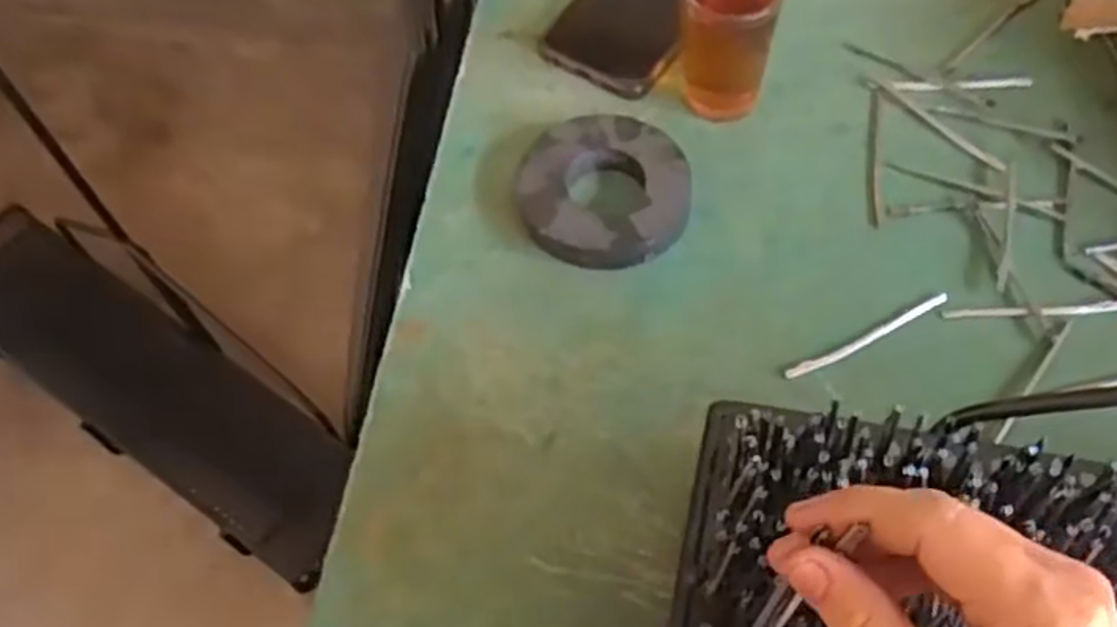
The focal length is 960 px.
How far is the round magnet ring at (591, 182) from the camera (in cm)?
54.6
